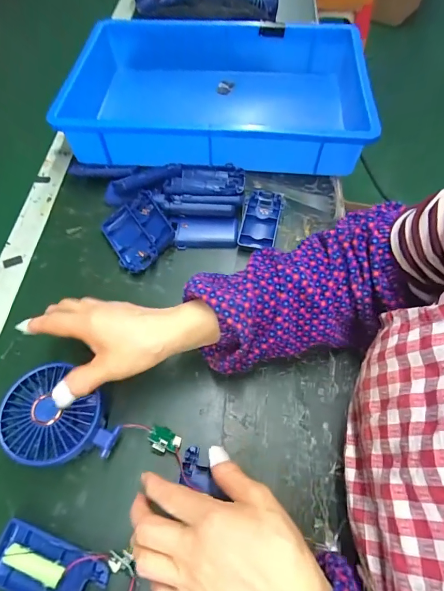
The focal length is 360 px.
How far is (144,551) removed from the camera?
25.5cm

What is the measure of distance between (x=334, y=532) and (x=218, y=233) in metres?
0.337

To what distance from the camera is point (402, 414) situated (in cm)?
23.3

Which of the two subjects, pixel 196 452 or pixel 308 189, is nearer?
pixel 196 452

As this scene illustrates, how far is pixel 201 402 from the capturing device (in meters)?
0.366

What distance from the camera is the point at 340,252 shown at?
332 mm

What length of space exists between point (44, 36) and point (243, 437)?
1215mm

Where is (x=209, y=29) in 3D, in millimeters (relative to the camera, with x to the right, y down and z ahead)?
(-21, -447, 609)

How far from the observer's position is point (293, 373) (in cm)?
38.2

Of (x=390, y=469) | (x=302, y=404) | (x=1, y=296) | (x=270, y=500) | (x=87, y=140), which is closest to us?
(x=390, y=469)

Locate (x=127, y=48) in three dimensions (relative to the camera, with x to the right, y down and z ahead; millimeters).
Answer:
(-161, -423, 621)

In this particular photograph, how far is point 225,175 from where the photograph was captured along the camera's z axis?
508mm

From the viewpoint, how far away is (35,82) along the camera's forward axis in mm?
1116

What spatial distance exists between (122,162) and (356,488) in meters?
0.486

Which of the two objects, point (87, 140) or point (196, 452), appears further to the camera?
point (87, 140)

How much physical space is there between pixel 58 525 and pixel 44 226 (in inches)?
13.69

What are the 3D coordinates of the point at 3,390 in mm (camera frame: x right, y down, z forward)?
(-222, 97, 369)

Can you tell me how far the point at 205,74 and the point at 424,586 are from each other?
0.732 m

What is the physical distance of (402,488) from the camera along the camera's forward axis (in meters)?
0.218

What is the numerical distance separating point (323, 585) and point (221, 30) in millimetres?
736

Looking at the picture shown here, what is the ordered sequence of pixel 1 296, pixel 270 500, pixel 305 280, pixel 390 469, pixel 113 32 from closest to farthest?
pixel 390 469, pixel 270 500, pixel 305 280, pixel 1 296, pixel 113 32

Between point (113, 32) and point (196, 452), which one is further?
point (113, 32)

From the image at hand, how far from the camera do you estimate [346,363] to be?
1.265 feet
